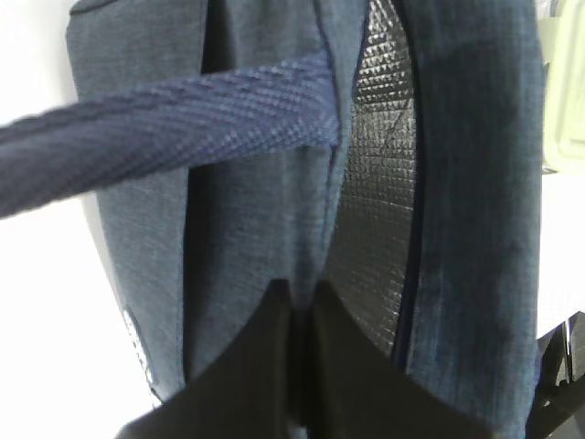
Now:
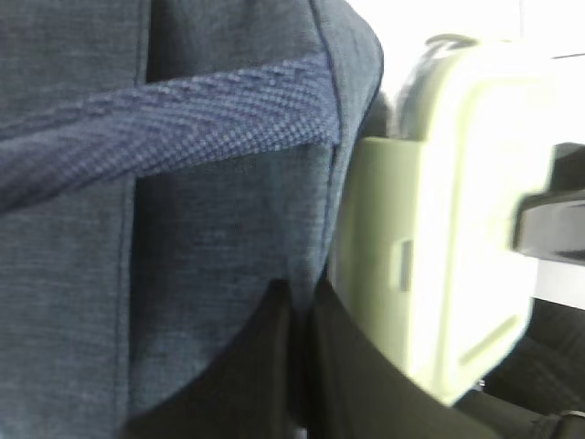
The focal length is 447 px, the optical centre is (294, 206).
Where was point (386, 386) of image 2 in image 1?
on the gripper
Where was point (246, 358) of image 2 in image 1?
on the gripper
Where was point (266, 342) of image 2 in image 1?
on the gripper
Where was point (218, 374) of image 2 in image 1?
on the gripper
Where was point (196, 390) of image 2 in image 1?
on the gripper
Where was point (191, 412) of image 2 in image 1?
on the gripper
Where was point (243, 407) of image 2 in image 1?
on the gripper
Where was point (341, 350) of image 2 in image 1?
on the gripper
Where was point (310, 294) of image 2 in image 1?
on the gripper
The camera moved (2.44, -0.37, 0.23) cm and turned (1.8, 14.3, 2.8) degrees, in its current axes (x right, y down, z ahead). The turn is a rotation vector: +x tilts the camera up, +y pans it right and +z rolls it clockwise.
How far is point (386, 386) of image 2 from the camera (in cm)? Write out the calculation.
Match in image 1: it moves with the camera, so can't triangulate
Depth by eye ≈ 7.1 cm
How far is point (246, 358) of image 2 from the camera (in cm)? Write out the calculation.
Match in image 1: it moves with the camera, so can't triangulate
Depth by eye ≈ 7.9 cm
